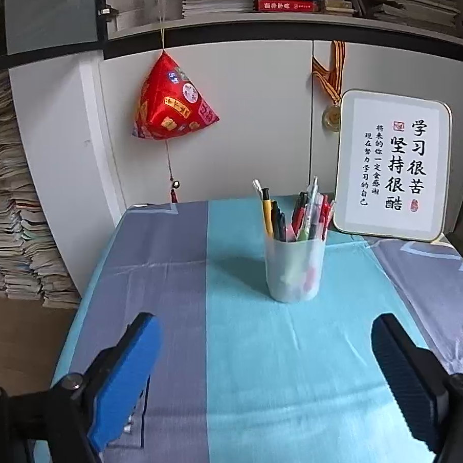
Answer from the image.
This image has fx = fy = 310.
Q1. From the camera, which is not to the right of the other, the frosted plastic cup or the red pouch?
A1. the red pouch

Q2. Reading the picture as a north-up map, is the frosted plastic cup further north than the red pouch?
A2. no

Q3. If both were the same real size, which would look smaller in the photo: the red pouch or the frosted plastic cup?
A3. the red pouch

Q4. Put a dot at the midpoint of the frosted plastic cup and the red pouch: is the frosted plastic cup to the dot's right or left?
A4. right

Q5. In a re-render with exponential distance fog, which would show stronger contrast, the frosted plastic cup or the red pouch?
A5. the frosted plastic cup

